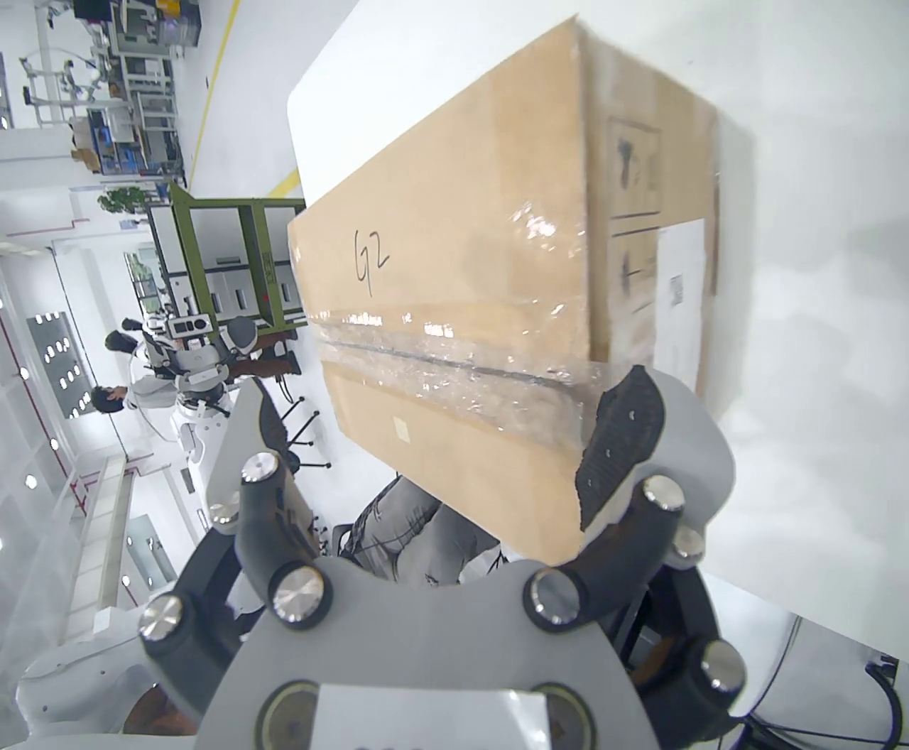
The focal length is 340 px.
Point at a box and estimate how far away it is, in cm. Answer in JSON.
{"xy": [537, 227], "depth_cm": 12.6}
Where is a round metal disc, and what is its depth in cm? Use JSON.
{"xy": [159, 621], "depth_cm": 5.6}
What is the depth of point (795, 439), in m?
0.204
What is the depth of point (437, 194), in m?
0.161
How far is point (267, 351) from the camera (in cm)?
307.8
